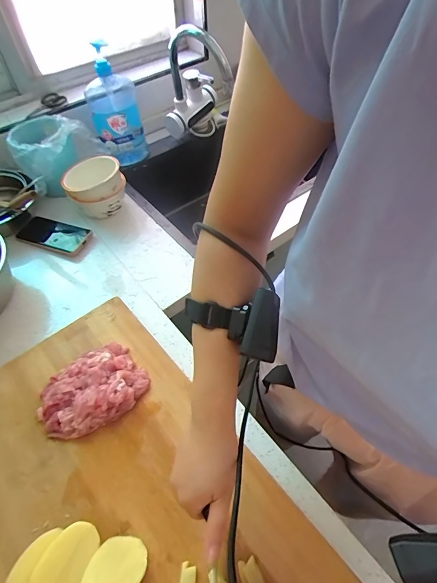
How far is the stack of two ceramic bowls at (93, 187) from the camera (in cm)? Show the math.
Edges: (61, 185), (125, 185)
Physical size ≈ 14.4 cm
Apparent size = 125 - 61 = 64 px
Focal length ≈ 330 px
Distance from the camera = focal length · physical size / apparent size = 330 · 14.4 / 64 = 74.2 cm
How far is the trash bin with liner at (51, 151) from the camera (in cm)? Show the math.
Edges: (7, 134), (65, 195)
Physical size ≈ 19.0 cm
Apparent size = √((65 - 7)² + (195 - 134)²) = 84 px
Distance from the camera = focal length · physical size / apparent size = 330 · 19.0 / 84 = 74.6 cm
